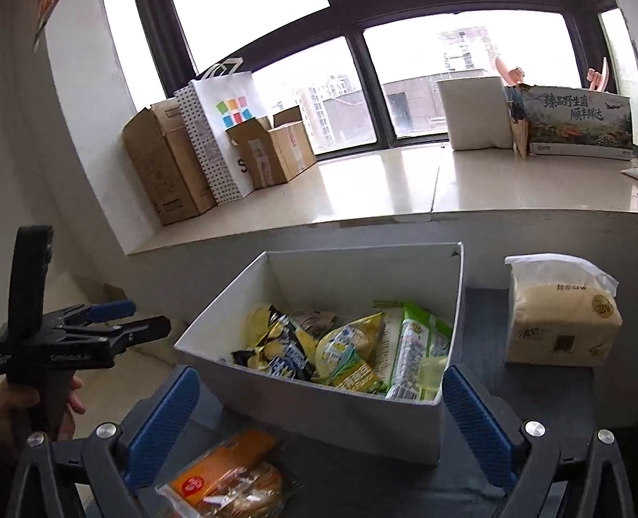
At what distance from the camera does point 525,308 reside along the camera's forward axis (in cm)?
24.0

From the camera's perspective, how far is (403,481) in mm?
205

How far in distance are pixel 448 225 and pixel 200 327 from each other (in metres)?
0.349

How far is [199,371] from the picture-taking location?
0.302m

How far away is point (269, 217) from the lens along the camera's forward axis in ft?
1.875

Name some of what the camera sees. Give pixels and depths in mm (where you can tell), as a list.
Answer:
- paper bag (223, 129): 784 mm
- white box (237, 306): 395 mm
- printed carton (577, 120)
- tissue pack (563, 316): 212 mm
- orange bread pack (223, 483): 208 mm

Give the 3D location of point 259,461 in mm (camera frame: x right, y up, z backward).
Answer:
(-62, -207, -246)

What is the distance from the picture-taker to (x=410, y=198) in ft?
1.438

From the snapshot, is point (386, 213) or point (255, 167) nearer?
point (386, 213)

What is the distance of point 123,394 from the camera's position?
79.7 centimetres

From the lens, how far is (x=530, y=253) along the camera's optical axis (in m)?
0.328

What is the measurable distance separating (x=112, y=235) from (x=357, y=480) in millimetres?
972

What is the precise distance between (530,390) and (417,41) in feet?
2.981

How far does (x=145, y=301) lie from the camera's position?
948 mm

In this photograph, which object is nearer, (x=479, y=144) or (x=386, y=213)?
(x=386, y=213)

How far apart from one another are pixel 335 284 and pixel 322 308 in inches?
2.27

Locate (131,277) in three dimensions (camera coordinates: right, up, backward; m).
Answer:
(-0.670, -0.055, -0.898)

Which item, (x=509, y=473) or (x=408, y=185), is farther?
(x=408, y=185)
